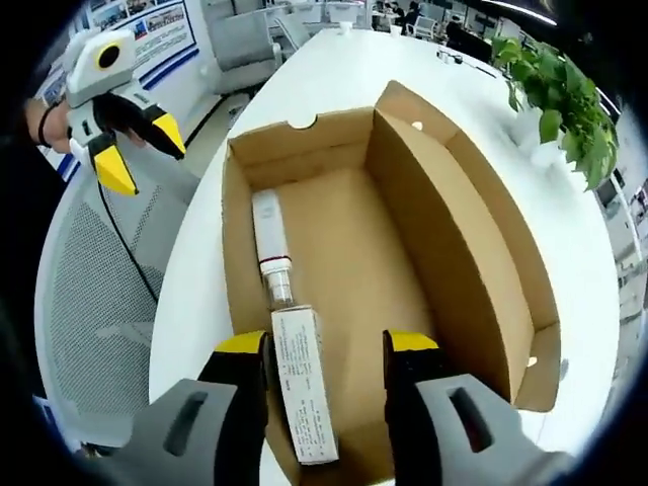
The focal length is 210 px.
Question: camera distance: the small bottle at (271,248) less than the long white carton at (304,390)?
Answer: no

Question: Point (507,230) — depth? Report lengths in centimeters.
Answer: about 19.1 centimeters

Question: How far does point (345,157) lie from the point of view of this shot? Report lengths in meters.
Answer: about 0.237 meters

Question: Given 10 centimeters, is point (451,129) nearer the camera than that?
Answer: no

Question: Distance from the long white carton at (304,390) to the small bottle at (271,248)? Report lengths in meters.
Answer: about 0.123 meters

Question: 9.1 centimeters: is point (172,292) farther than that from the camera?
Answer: yes

